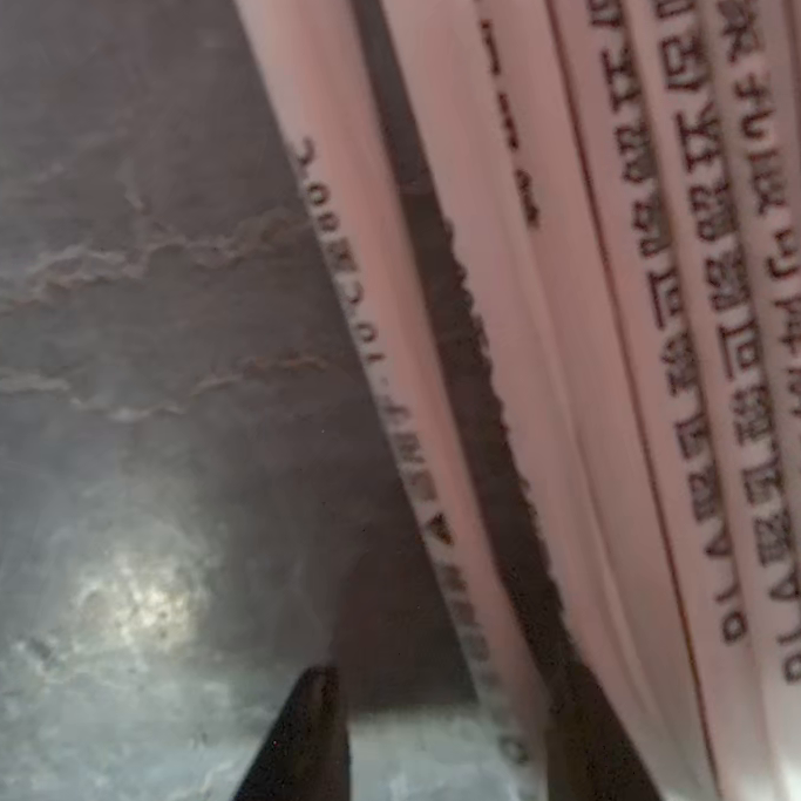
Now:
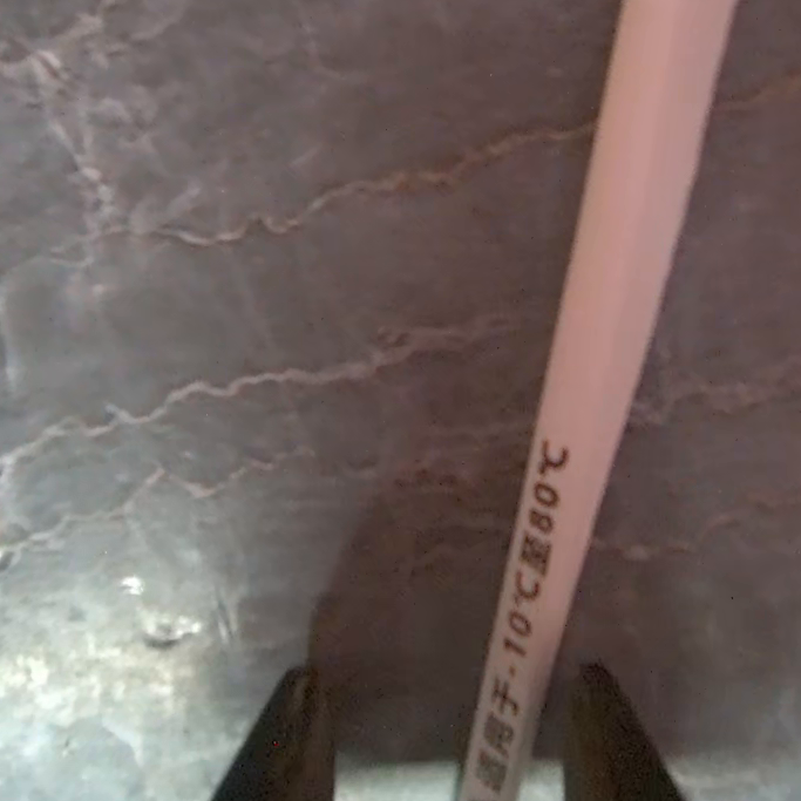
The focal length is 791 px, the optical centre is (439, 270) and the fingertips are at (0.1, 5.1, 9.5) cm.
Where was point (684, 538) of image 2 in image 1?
[172, 401]
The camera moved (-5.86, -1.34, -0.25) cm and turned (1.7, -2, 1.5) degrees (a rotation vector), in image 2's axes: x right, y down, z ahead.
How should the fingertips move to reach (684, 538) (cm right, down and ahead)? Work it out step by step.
In image 1: (172, 401)
Lens distortion: small
With the camera's turn undone = (172, 401) rotated by (-1.7, 2, -1.5) degrees = (205, 430)
Shift in x = 205 - 684 = -479 px
Pixels from centre = 205 - 439 = -234 px
Depth = (focal length * move right - pixels from centre * move ahead) / shift = (791 * (-5.86) - (-234) * (-0.25)) / (-479) = (-4635.26 - 58.5) / (-479) = -4693.76 / (-479) = 9.8 cm
Right of the camera ≈ 3.0 cm
Down from the camera ≈ 3.1 cm
Offset = (right, down, depth) - fingertips = (3.0, 3.1, 9.8) - (0.1, 5.1, 9.5) = (2.9, -2.0, 0.3) cm
Would the fingertips close on that exact spot? maybe
